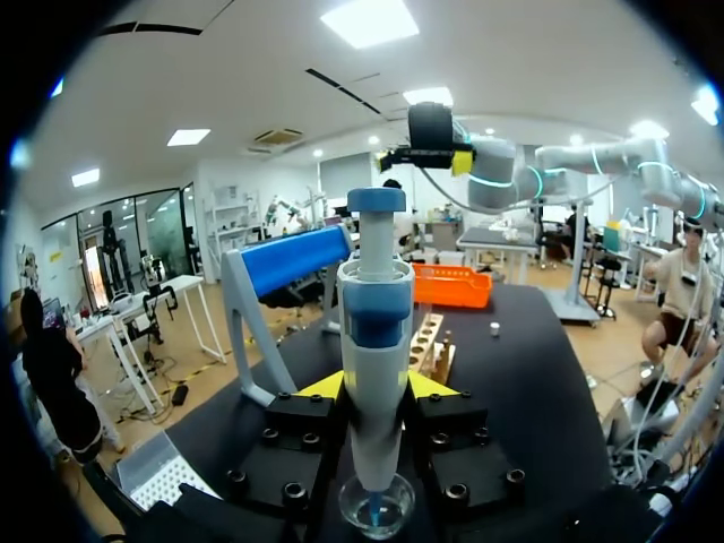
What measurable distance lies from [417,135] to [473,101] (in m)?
3.528

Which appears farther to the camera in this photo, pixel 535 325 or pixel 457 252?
pixel 457 252

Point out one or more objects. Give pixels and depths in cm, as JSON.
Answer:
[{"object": "blue-and-white pipette", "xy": [373, 339], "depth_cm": 8.5}]

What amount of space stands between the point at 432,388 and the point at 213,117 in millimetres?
3690

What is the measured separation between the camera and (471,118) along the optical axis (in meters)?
2.983

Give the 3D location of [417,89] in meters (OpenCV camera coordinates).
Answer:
(0.576, -2.481, 2.321)

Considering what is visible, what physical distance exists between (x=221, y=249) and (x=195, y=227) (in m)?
1.364

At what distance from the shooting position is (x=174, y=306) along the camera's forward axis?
1.207m

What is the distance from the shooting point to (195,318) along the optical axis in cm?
255.0

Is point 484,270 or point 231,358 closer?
point 231,358

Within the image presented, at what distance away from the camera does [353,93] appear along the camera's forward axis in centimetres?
237.5

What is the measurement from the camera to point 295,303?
1.644 meters

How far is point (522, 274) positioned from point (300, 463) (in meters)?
2.152

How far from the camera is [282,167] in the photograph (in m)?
5.236

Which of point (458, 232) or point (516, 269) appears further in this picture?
point (458, 232)

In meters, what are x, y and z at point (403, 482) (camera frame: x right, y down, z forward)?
(0.028, 0.186, 0.164)

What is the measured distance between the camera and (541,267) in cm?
362.0

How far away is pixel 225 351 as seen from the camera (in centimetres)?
186.8
